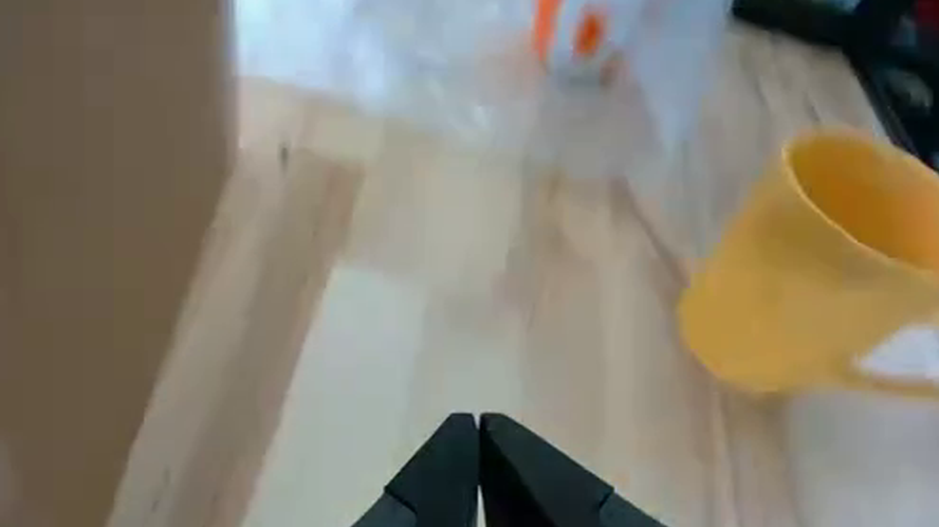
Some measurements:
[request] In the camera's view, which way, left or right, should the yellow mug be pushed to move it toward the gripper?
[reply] left
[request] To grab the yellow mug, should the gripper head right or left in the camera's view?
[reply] right
